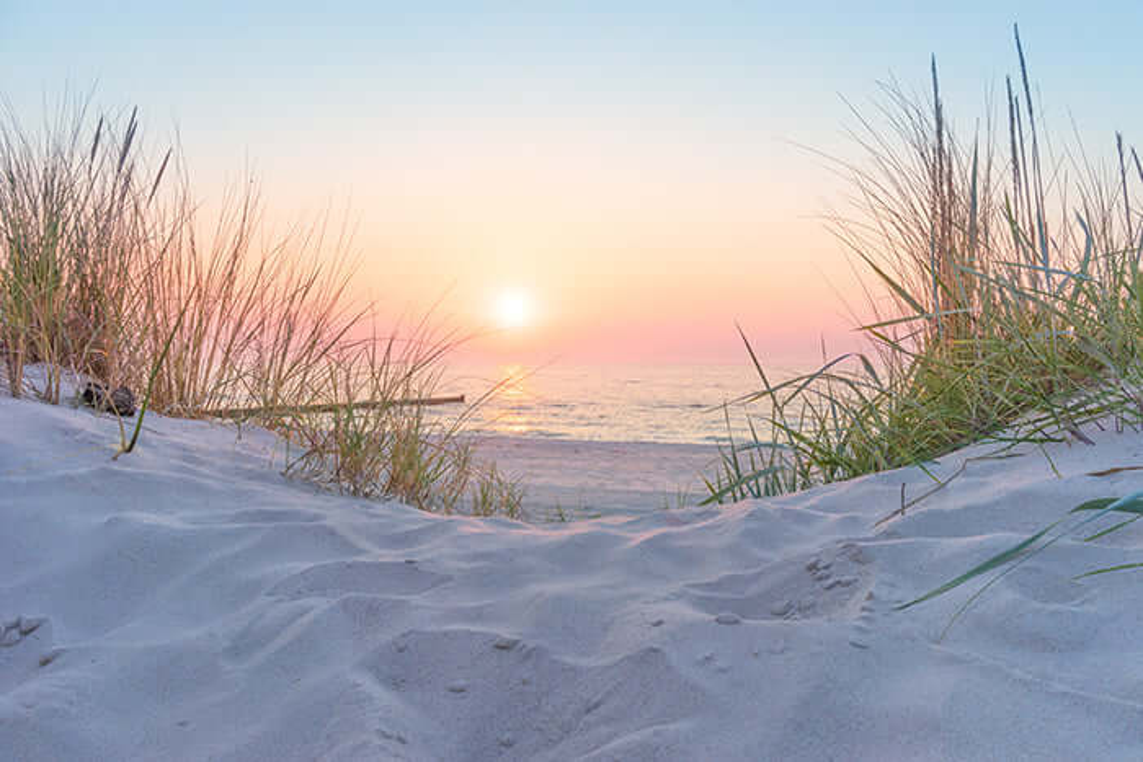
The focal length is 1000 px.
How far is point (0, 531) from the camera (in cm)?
309.6
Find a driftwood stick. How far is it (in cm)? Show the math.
Location: (330, 408)
Opposite edges: (206, 412), (461, 398)
Span in the image = √((461 - 206)² + (412 - 398)²) = 255 px
Actual span ≈ 110.0 cm
Depth = focal length · actual span / span in the image = 1000 · 110.0 / 255 = 431.4 cm
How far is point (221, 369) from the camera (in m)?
4.52
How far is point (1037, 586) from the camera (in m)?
2.70
